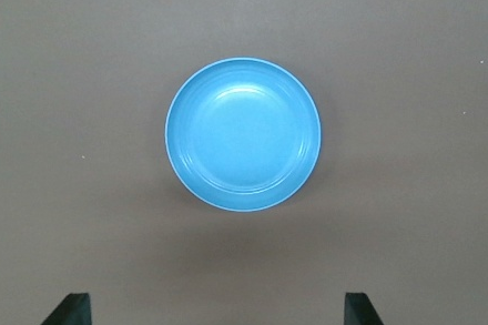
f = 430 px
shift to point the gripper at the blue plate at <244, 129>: 0.007 m right, 0.042 m up
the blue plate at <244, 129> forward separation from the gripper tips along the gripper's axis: 0.400 m
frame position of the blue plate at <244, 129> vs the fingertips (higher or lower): higher
